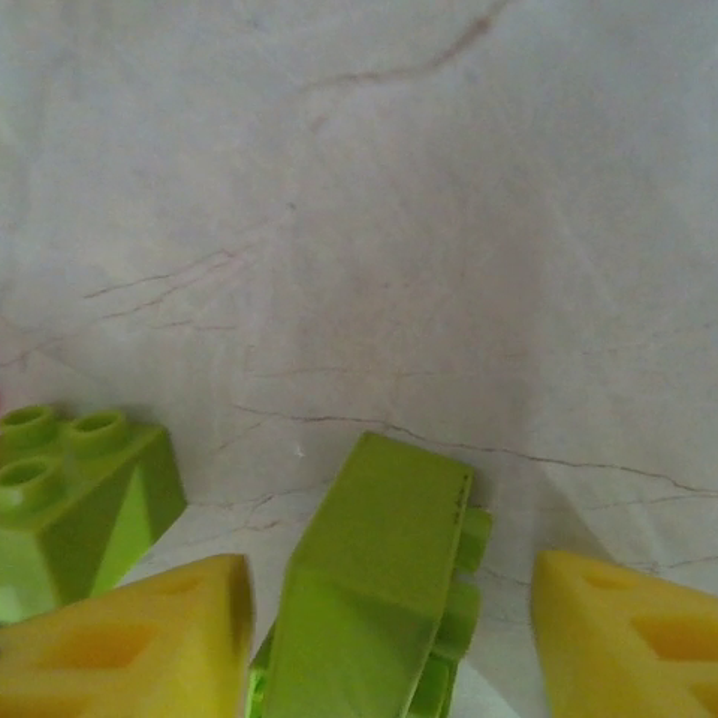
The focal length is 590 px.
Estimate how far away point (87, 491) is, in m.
0.09
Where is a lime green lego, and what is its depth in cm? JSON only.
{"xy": [373, 584], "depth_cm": 6.9}
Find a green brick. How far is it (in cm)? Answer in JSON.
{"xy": [373, 554], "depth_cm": 7.3}
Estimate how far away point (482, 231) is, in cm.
7.9
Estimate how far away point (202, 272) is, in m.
0.09
